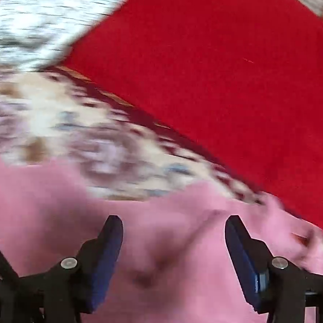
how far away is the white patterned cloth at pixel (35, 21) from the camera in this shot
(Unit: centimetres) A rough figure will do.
33

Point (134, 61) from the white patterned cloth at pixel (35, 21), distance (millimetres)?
245

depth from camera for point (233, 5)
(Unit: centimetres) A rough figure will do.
45

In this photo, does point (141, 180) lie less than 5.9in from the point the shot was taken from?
No

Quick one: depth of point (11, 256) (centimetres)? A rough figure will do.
14

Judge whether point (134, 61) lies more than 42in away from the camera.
No

